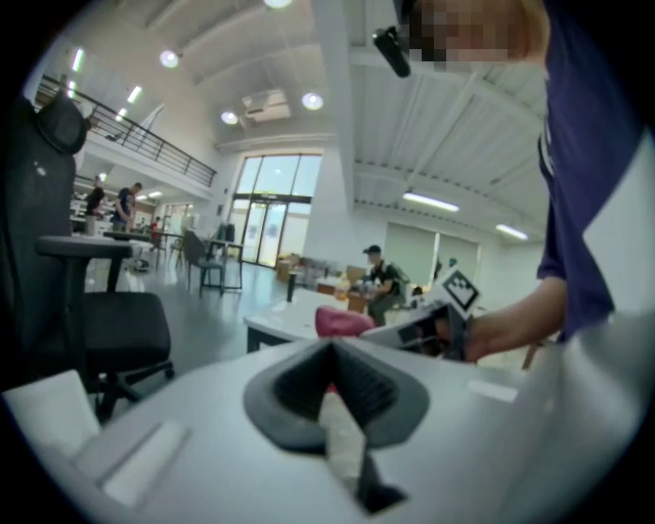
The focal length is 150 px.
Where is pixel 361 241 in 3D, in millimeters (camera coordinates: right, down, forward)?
(932, -659, 4317)

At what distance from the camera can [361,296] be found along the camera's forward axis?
189.8 centimetres

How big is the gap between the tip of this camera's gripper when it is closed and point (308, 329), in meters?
0.509

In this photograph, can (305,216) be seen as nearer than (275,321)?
No

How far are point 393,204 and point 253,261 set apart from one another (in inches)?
189.23

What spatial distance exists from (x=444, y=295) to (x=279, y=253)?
5.023 metres

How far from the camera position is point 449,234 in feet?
13.425

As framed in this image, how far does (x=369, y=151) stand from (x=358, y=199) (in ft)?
6.758

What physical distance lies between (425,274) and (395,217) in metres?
1.964

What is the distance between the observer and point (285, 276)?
3906 millimetres

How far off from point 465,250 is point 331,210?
4482mm

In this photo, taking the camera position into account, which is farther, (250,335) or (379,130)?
(379,130)

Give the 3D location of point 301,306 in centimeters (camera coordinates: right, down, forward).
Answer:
(-15.2, 23.4, 82.4)

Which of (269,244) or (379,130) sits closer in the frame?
(379,130)

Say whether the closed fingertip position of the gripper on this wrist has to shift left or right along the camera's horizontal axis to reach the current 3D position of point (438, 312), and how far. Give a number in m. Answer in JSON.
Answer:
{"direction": "right", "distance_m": 0.133}

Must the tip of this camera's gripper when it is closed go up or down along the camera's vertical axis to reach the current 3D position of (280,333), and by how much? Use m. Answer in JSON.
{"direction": "down", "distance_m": 0.197}

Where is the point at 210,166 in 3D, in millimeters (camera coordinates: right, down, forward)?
(-4590, -3790, 4496)

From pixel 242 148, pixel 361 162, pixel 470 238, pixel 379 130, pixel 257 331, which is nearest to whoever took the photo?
pixel 257 331

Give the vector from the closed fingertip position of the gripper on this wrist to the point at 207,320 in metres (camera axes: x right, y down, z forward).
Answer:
(-1.109, 0.461, 1.027)

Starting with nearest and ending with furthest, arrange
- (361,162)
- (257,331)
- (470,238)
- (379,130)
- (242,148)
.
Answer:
(257,331), (379,130), (361,162), (470,238), (242,148)

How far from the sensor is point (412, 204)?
3.760 meters

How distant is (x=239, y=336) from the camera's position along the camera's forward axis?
3.572 ft

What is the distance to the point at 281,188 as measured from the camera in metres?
4.893

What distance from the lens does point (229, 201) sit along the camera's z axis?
488.6 cm

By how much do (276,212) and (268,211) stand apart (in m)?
0.312

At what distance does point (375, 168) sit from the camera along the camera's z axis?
2.456 m

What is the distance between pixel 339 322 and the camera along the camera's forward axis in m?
0.193
